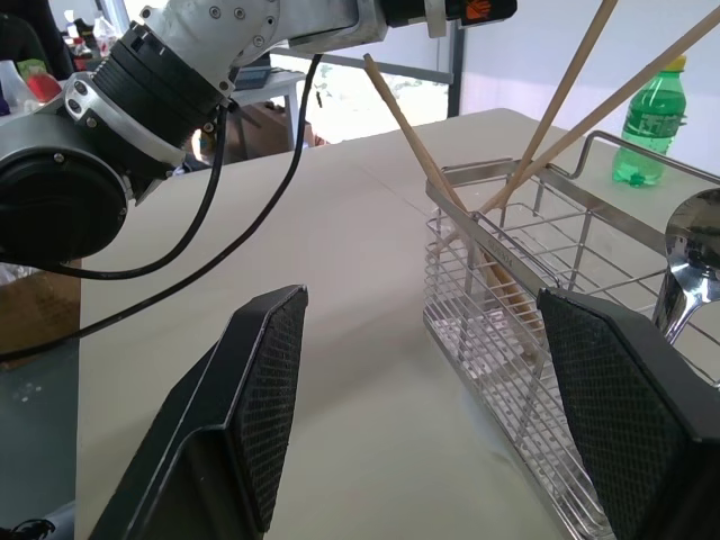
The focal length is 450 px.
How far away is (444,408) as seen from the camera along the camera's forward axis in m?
0.32

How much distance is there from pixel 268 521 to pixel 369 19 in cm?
23.2

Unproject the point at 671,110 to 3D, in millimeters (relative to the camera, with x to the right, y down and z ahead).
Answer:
(414, -207, 572)

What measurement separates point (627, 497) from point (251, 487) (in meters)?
0.06

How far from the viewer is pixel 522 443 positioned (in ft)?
0.92

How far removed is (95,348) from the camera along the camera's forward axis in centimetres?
37.8

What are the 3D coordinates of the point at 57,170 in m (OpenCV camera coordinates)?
(-0.135, -0.045, 0.199)

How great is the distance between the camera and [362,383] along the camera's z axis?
0.34 meters

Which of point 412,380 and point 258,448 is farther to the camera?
point 412,380

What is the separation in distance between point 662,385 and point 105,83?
24.8 cm

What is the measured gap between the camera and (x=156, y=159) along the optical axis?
23.3 cm

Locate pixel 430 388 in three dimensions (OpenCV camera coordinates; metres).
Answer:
(0.057, 0.089, 0.330)

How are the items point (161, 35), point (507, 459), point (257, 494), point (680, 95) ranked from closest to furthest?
point (257, 494) → point (161, 35) → point (507, 459) → point (680, 95)

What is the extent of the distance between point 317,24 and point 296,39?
0.01 metres

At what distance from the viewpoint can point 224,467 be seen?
60mm

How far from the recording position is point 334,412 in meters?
0.32

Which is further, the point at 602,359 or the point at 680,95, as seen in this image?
the point at 680,95

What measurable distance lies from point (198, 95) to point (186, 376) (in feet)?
0.65

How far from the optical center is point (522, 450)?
0.916 feet

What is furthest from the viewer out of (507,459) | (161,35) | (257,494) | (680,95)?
(680,95)

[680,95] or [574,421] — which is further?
[680,95]

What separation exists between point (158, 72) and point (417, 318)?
0.27 m

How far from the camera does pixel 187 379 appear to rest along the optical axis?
6.6cm
